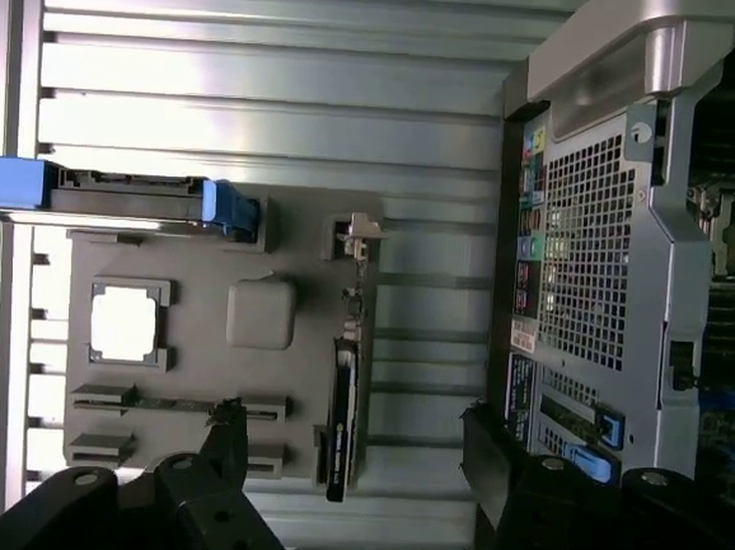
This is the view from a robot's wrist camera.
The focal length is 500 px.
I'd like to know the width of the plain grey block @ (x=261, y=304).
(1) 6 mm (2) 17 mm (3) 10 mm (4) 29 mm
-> (4)
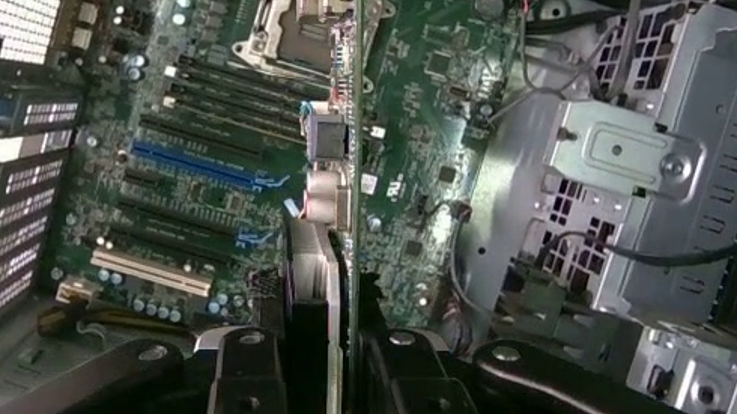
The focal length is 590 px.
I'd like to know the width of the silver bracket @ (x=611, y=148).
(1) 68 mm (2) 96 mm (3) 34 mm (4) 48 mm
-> (4)
